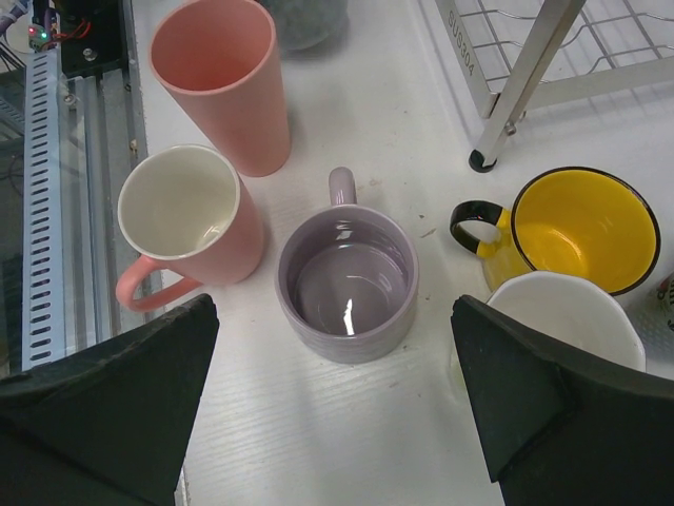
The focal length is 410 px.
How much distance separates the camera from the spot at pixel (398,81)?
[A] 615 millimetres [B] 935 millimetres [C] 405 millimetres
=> C
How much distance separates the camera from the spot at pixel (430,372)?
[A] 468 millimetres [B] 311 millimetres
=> B
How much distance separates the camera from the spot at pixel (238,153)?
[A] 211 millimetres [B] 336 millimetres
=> B
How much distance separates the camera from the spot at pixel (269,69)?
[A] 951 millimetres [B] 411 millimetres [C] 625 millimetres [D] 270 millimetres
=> D
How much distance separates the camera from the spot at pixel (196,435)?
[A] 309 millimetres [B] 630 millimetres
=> A
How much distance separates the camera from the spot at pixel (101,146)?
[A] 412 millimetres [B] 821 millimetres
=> A
